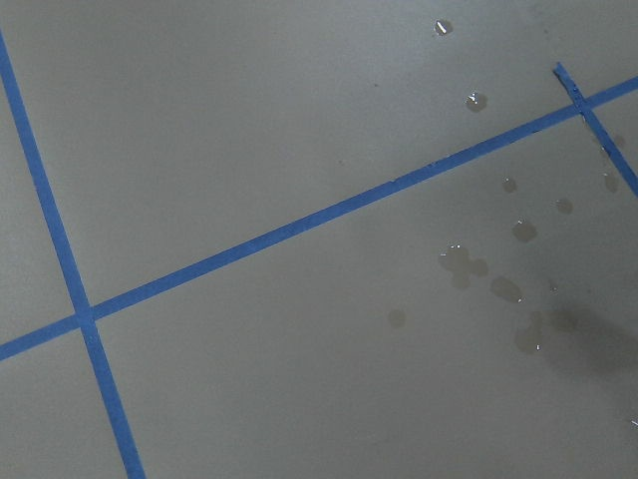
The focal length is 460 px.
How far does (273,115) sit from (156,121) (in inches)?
3.52

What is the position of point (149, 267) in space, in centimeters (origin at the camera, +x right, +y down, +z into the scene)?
(-11.9, 1.8, 32.4)

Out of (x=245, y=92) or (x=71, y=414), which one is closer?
(x=71, y=414)

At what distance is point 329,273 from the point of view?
327mm

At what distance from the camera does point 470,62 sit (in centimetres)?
37.4

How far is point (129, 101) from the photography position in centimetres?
35.7

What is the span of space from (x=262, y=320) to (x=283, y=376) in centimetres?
4.0

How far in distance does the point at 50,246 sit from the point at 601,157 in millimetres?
414

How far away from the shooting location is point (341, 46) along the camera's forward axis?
375 millimetres

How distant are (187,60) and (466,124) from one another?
22.4 centimetres

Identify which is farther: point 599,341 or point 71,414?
point 599,341

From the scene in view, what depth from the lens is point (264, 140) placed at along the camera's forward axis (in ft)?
1.15

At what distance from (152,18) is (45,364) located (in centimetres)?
27.6

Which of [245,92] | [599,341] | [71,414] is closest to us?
[71,414]

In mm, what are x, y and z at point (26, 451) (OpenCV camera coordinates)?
(-186, 133, 292)

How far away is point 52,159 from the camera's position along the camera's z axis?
1.124ft

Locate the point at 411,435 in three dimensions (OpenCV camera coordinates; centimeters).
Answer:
(6.0, 12.6, 30.1)

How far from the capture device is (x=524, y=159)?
35.4 cm

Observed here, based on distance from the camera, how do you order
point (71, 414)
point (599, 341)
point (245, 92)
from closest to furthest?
point (71, 414) → point (599, 341) → point (245, 92)

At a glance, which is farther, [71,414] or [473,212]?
[473,212]

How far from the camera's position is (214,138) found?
35.1 centimetres

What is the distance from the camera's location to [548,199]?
1.135 ft

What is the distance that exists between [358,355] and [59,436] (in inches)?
7.84
